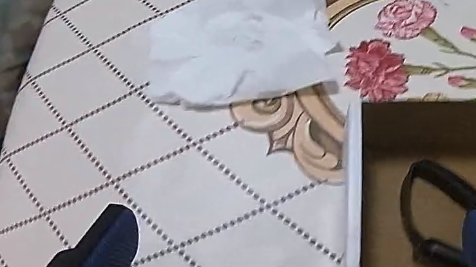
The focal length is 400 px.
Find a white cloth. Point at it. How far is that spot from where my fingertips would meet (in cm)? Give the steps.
Where the fingertips would meet: pixel (296, 195), depth ~ 13.1 cm
White cloth: pixel (257, 36), depth ~ 26.6 cm
Ahead = object depth - fingertip depth = 26.6 - 13.1 = 13.5 cm
Right of the fingertips ~ -2.7 cm
Down from the fingertips ~ -7.2 cm
Straight-line distance = sqrt(ahead**2 + right**2 + down**2) = sqrt(13.5**2 + (-2.7)**2 + (-7.2)**2) = 15.5 cm
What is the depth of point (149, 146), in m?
0.245
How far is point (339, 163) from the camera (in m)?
0.234
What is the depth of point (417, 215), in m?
0.216
